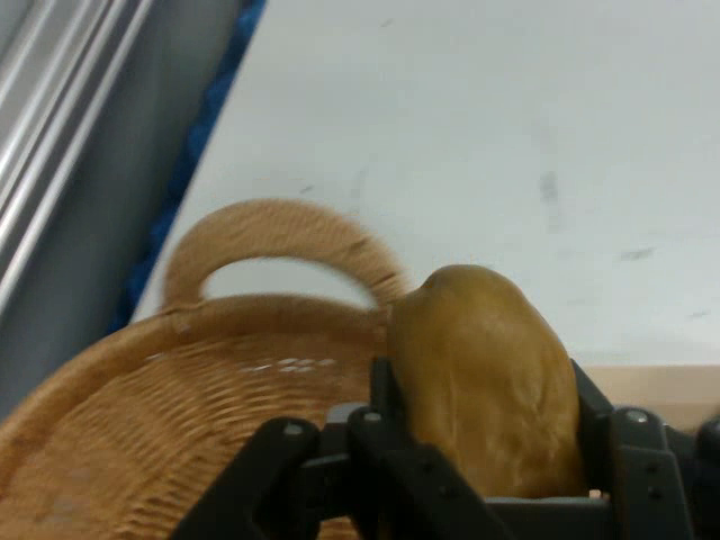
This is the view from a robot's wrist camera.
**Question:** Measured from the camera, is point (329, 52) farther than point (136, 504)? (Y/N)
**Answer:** Y.

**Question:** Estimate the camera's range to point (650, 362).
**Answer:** Roughly 14.2 in.

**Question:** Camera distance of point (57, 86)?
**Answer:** Roughly 18.5 in.

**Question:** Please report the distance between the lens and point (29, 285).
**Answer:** Roughly 21.6 in.

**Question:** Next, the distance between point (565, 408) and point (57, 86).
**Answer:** Roughly 17.2 in.

